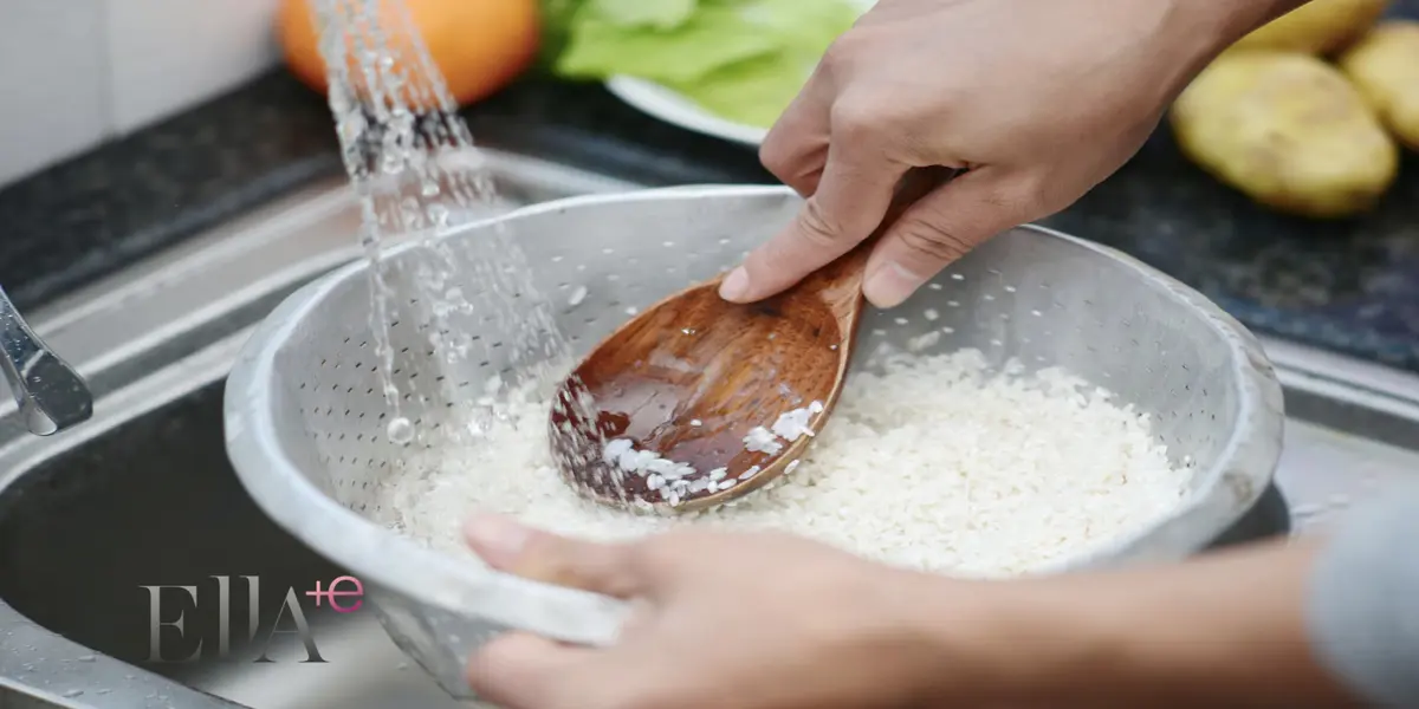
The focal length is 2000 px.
**Question:** Work out how long the pile of rice is. Answer in cm. Leave out the unit.
**Answer:** 24.5

**Question:** quick check: the potato at <1287, 134> or the pile of rice closer to cam?
**Answer:** pile of rice

**Question:** Guess the length of the potato at <1287, 134>. Answer in cm. Leave out the unit.
**Answer:** 8.2

**Question:** Next: overall length of the colander rim. Answer in cm. Leave out the unit.
**Answer:** 25.8

